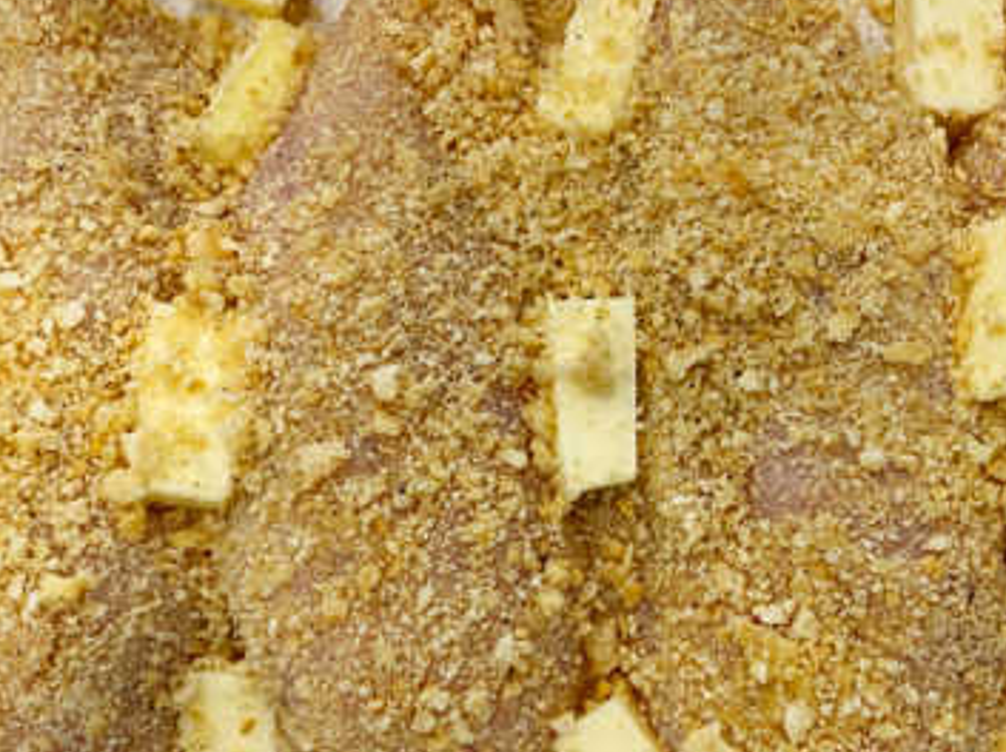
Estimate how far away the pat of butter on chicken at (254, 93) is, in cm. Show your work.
Endpoints: (293, 24), (218, 163)
Physical size ≈ 2.7 cm
Size in the image = √((293 − 218)² + (163 − 24)²) = 158 px
Focal length ≈ 1840 px
Distance = focal length × physical size / size in the image = 1840 × 2.7 / 158 = 31.4 cm
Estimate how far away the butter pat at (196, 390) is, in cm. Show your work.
Endpoints: (196, 302), (181, 507)
Physical size ≈ 3.3 cm
Size in the image = √((196 − 181)² + (507 − 302)²) = 206 px
Distance = focal length × physical size / size in the image = 1840 × 3.3 / 206 = 29.5 cm
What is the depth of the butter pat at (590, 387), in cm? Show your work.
Endpoints: (586, 298), (593, 493)
Physical size ≈ 3.1 cm
Size in the image = √((593 − 586)² + (493 − 298)²) = 195 px
Distance = focal length × physical size / size in the image = 1840 × 3.1 / 195 = 29.3 cm
